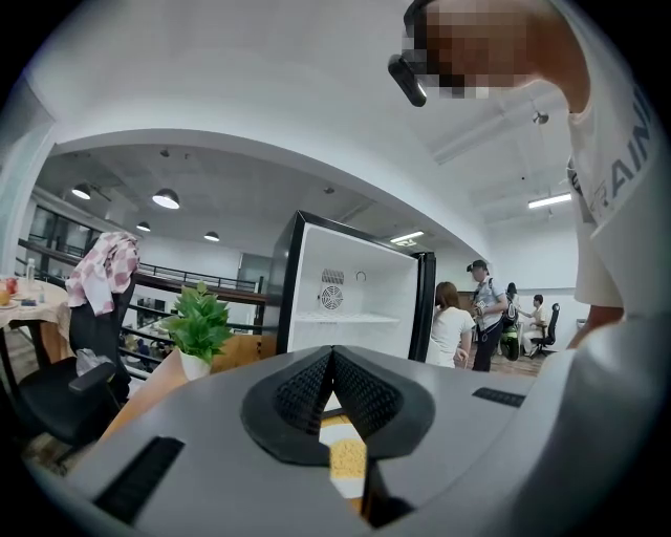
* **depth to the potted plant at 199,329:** 34.5 cm
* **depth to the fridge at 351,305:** 58.4 cm
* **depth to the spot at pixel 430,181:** 195.1 cm
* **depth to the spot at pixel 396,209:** 176.2 cm
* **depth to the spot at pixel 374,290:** 59.1 cm
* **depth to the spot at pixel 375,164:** 147.9 cm
